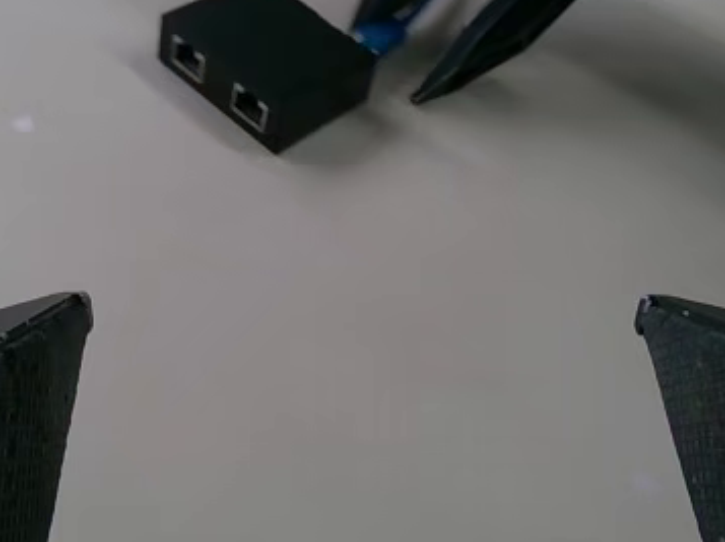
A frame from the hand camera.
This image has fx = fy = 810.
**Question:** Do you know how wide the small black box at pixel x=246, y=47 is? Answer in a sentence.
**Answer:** A grasp on the small black box at pixel x=246, y=47 requires a jaw opening of about 2.2 inches.

